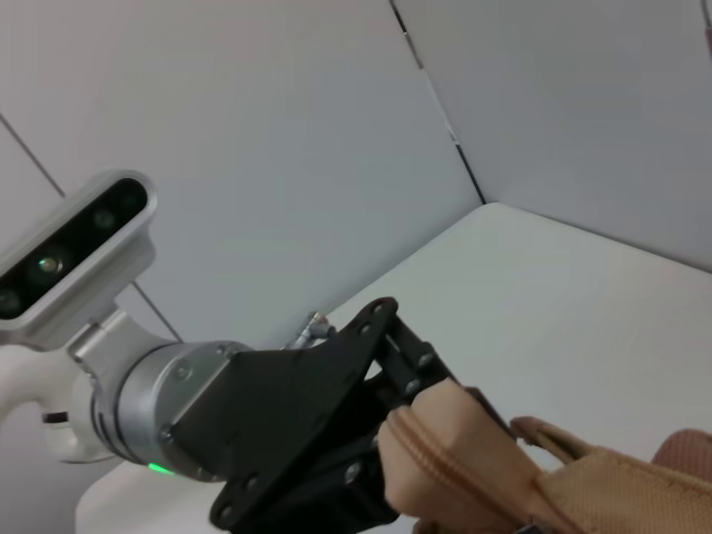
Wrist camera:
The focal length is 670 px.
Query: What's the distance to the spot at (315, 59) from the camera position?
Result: 28.8 in.
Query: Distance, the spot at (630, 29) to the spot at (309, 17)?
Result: 14.6 in.
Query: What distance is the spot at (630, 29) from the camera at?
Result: 17.6 in.
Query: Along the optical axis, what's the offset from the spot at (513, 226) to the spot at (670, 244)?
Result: -8.4 in.
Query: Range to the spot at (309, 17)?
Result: 28.2 in.
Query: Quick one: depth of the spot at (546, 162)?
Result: 26.2 in.
